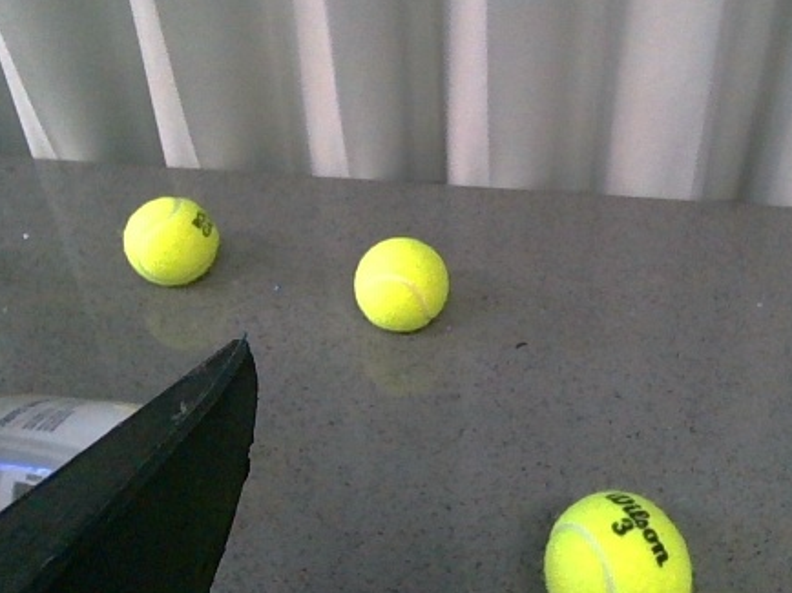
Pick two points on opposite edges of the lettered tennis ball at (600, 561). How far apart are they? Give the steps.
Real span: about 6.4 cm
Opposite edges: (544, 561), (688, 561)
Span in pixels = 688 - 544 = 144 px
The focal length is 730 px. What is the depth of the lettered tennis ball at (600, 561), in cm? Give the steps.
Depth = focal length * real span / span in pixels = 730 * 6.4 / 144 = 32.4 cm
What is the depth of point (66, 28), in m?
0.691
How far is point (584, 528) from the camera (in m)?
0.323
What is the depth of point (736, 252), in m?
0.633
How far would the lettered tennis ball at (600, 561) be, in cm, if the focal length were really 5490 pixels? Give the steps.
Depth = focal length * real span / span in pixels = 5490 * 6.4 / 144 = 244.0 cm
